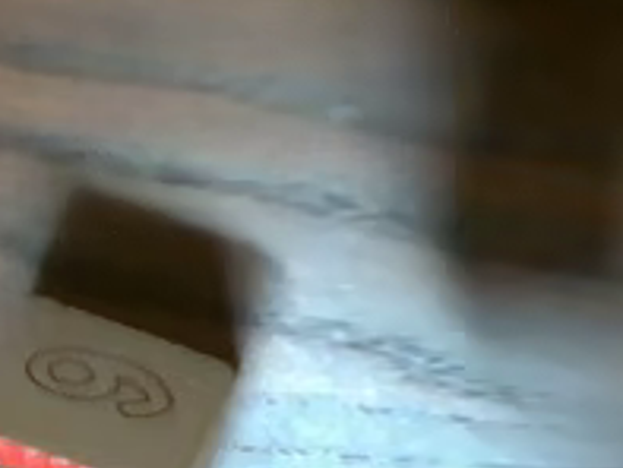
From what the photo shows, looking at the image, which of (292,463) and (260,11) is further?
(292,463)

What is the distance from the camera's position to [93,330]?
5.46 inches

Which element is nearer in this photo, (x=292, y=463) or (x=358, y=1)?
(x=358, y=1)

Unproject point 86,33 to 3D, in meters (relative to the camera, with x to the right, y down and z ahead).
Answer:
(-0.026, -0.024, 0.128)

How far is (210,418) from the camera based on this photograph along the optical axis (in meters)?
0.129

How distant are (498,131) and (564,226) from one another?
0.015 metres

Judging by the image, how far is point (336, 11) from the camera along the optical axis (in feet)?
0.398

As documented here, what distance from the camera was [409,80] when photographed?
123 millimetres

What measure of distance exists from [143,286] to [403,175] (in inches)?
1.49

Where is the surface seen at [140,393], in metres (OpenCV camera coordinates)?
(-0.020, 0.020, 0.129)

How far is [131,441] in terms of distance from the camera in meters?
0.121

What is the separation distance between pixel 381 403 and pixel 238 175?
0.119 feet

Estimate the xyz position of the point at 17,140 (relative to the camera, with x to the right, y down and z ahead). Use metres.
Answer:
(-0.036, -0.011, 0.135)

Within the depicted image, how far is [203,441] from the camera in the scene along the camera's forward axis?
12.5 cm

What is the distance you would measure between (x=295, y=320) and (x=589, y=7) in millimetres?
55

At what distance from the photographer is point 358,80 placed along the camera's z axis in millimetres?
124

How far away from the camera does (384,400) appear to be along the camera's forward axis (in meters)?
0.139

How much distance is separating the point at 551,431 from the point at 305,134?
52 millimetres

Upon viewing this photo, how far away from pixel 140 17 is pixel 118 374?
4.3 cm

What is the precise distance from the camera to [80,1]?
0.127 m
